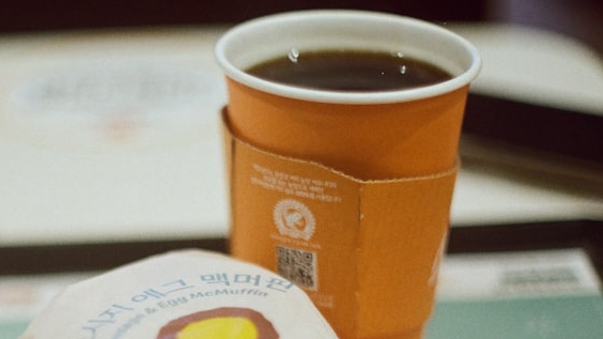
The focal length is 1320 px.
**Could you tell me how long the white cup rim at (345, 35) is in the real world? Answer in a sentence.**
It's about 9.2cm long.

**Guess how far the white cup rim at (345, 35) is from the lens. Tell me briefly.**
Around 47.2cm.

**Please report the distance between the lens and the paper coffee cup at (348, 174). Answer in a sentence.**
The depth is 43.5cm.

